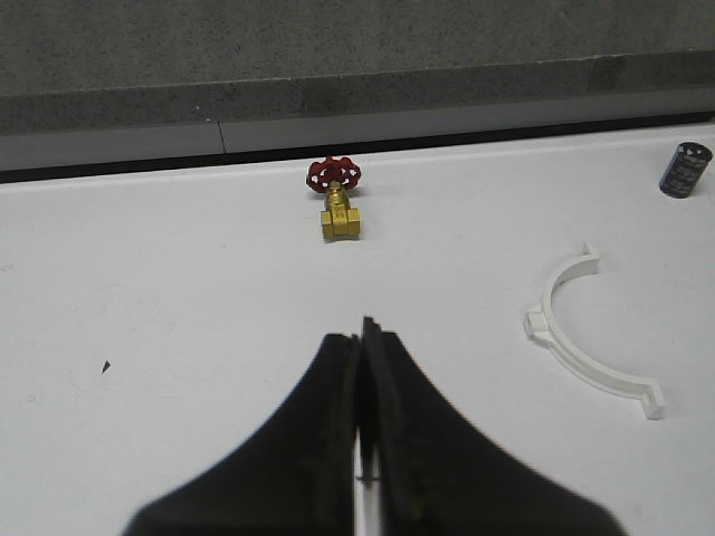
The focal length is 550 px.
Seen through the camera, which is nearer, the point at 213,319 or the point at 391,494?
the point at 391,494

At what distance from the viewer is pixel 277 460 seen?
0.232ft

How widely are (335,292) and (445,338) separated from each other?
98 millimetres

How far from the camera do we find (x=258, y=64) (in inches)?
20.54

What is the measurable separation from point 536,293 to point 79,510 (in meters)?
0.36

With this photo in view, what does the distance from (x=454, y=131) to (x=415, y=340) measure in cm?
26.4

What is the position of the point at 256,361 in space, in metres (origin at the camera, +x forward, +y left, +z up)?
(0.412, 0.077, -0.089)

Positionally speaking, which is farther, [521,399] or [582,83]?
[582,83]

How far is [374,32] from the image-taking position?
0.56 metres

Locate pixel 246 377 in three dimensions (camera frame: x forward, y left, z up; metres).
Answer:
(0.402, 0.082, -0.099)

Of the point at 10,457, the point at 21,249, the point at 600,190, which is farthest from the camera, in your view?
the point at 600,190

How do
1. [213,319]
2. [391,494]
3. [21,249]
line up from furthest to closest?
[21,249] > [213,319] > [391,494]

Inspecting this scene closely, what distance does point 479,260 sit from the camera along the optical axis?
0.48 m

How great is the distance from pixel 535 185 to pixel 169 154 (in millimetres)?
374

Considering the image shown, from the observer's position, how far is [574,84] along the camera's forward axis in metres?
0.54

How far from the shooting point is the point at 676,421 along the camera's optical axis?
37.4 centimetres

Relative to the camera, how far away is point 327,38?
21.88 inches

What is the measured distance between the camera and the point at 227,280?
46.6 cm

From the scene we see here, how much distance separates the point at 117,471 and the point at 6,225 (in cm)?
28.7

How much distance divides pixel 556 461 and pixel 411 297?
0.523ft

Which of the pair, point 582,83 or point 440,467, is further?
point 582,83

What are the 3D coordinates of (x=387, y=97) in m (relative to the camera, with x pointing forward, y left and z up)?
(0.532, -0.028, 0.141)

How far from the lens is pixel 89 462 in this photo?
36.1cm
